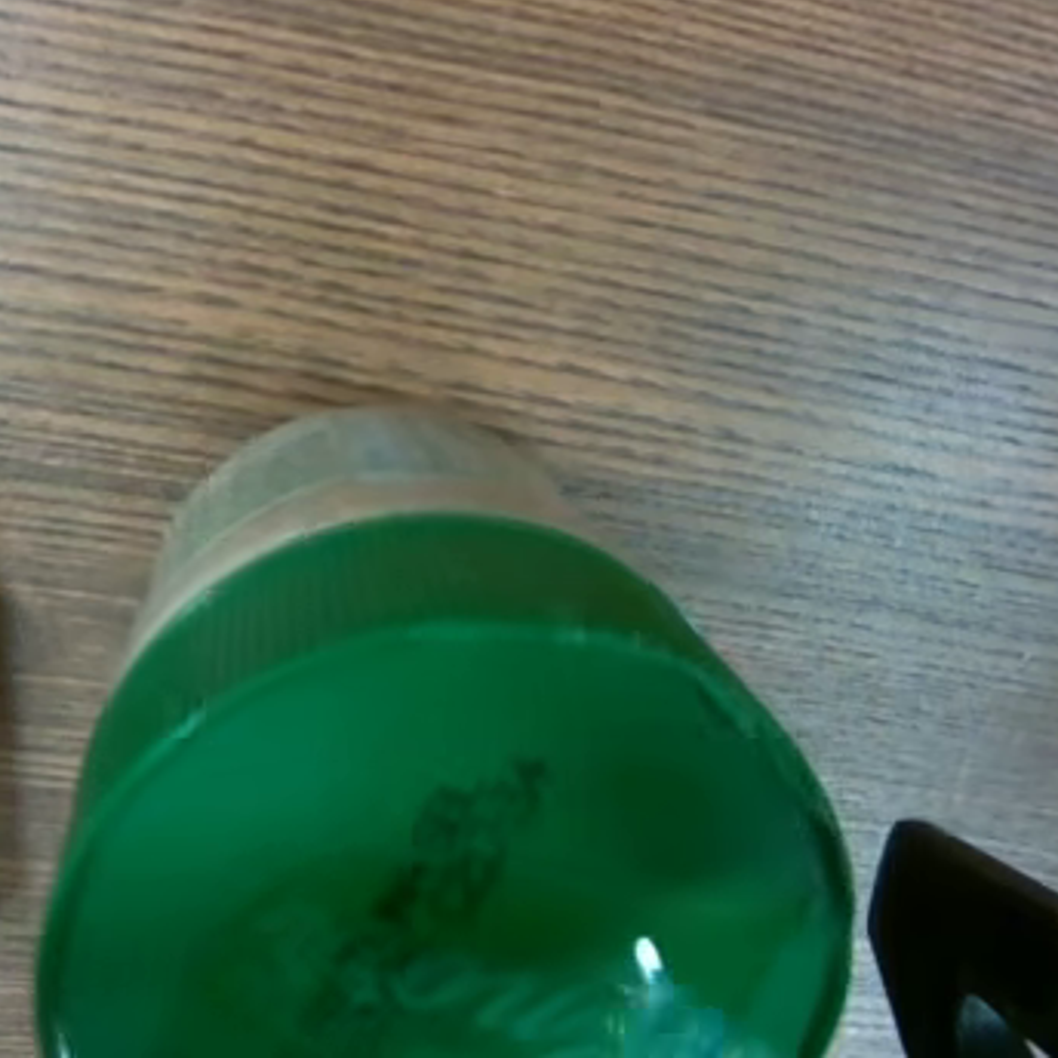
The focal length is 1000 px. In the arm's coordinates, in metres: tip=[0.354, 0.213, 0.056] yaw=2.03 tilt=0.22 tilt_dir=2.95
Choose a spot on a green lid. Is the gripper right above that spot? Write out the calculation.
Green lid: at (450, 782)
Going straight down, the gripper lands at: (390, 868)
Error right in the picture ≈ 0.003 m
Error up in the picture ≈ 0.019 m
Picture right, in the arm's axes = (cos(yaw), sin(yaw)) = (cos(2.03), sin(2.03)) = (-0.443, 0.896)
Picture up, in the arm's axes = (-sin(yaw), cos(yaw)) = (-0.896, -0.443)
Move = error right × picture right + error up × picture up = 0.003 × (-0.443, 0.896) + 0.019 × (-0.896, -0.443) = (-0.018, -0.006) m
Goal = tip + move = (0.354, 0.213) + (-0.018, -0.006) = (0.336, 0.207) m
Length of the move = √((-0.018)² + (-0.006)²) = 0.019 m
Lined up (within 0.02 m)? 0.019 < 0.02, so yes
